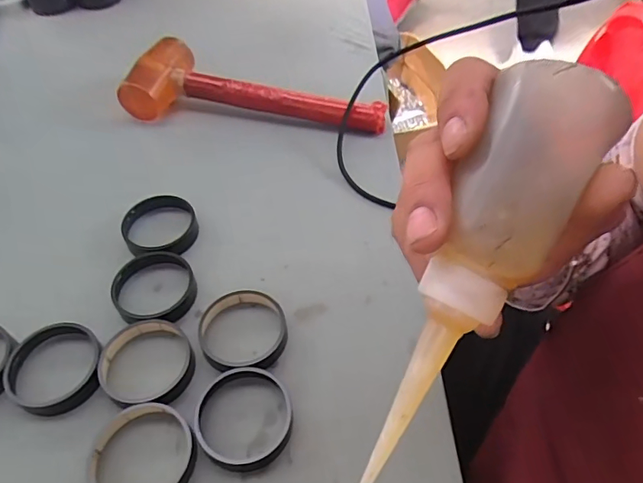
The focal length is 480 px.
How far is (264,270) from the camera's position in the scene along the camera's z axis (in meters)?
0.439

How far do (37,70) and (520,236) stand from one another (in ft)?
2.822

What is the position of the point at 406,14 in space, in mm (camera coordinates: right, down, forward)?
(319, -852, 1801)

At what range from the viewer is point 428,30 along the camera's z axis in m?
1.946

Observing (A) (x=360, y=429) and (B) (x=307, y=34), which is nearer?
(A) (x=360, y=429)

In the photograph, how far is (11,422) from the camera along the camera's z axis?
1.144 feet

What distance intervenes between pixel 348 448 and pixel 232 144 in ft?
1.229

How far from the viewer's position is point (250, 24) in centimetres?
89.5

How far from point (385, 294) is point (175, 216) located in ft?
0.734

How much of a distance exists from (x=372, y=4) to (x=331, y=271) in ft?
2.474

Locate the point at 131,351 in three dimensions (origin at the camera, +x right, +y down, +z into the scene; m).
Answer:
(-0.153, 0.089, 0.387)

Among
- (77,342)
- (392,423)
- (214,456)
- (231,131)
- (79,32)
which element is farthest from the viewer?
(79,32)

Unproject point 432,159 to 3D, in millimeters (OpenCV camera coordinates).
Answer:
(40, -30, 174)

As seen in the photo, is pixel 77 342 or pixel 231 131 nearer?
pixel 77 342

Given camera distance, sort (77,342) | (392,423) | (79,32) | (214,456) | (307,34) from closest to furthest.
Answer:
(392,423)
(214,456)
(77,342)
(79,32)
(307,34)

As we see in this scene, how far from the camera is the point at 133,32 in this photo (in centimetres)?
82.6

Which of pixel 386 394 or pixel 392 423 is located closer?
pixel 392 423

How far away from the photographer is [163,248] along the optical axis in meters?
0.436

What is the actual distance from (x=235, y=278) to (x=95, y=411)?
15.3 centimetres

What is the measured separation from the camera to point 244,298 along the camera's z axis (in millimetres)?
414

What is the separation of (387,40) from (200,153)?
2.081 ft

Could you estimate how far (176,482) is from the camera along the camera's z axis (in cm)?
32.7

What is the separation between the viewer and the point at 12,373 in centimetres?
35.9
